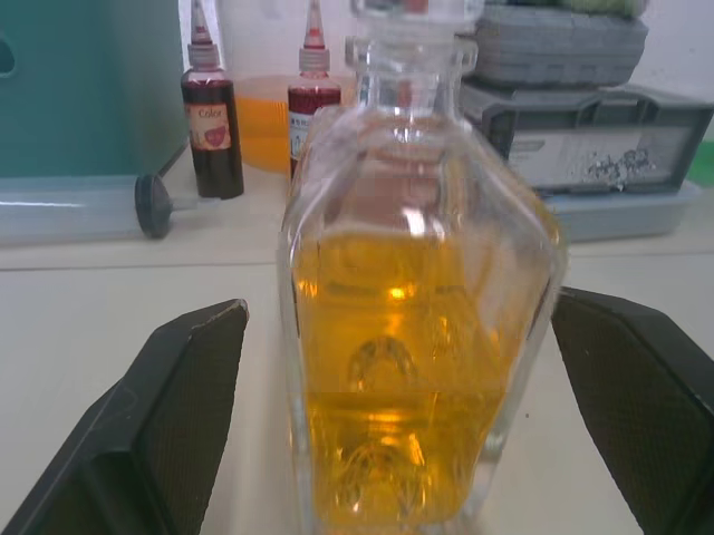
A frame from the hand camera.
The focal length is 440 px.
Q1. Are the camera and point (144, 214) more than 60 cm apart? Write 1 for yes and 0 for no.
A1. 0

Q2. What distance separates point (397, 502) from the camera? Report lengths in cm. No need to be exact.
A2. 11

Q3. Camera-to-point (621, 348) range? Report lengths in cm. No need to be exact.
A3. 7

